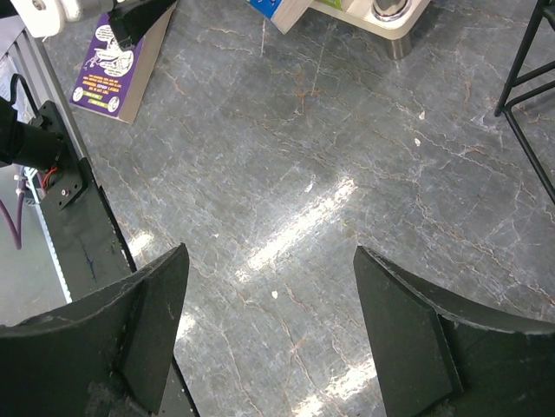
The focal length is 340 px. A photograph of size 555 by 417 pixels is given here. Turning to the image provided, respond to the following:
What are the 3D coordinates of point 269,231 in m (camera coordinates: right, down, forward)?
(-0.007, 0.024, 0.365)

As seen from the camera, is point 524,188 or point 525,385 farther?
point 524,188

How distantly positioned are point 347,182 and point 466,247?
0.392 ft

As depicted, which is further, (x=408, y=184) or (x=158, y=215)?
(x=158, y=215)

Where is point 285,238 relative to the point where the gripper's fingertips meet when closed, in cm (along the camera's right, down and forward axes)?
(1.2, 1.0, 20.7)

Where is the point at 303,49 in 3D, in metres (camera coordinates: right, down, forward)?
(0.032, -0.179, 0.380)

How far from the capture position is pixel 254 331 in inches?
13.97

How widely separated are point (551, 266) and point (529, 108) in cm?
13.0

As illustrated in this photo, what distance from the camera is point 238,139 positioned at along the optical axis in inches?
15.76

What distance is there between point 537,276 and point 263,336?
247 mm

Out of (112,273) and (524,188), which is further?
(112,273)

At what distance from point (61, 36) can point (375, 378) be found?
723 millimetres

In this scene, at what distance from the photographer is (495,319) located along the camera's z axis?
0.072m

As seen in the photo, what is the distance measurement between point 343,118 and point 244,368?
279mm

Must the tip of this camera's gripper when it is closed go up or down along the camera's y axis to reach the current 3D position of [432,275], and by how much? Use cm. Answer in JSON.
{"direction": "down", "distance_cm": 3.7}

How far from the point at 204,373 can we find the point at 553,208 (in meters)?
0.365

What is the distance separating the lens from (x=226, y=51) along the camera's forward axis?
428 millimetres

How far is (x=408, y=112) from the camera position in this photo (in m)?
0.321

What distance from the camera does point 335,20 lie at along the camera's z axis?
0.368 meters

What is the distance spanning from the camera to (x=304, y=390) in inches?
12.74

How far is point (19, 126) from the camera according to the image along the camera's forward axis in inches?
18.80

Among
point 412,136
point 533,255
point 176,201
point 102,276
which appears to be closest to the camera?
point 533,255

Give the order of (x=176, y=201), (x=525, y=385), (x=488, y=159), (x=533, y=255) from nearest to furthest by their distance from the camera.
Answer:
(x=525, y=385)
(x=533, y=255)
(x=488, y=159)
(x=176, y=201)

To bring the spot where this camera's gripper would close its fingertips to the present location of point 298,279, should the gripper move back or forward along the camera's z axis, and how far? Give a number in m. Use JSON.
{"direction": "forward", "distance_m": 0.194}

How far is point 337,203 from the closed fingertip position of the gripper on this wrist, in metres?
0.200

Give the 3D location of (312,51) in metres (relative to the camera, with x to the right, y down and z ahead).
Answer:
(0.041, -0.175, 0.375)

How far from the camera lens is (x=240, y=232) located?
380 millimetres
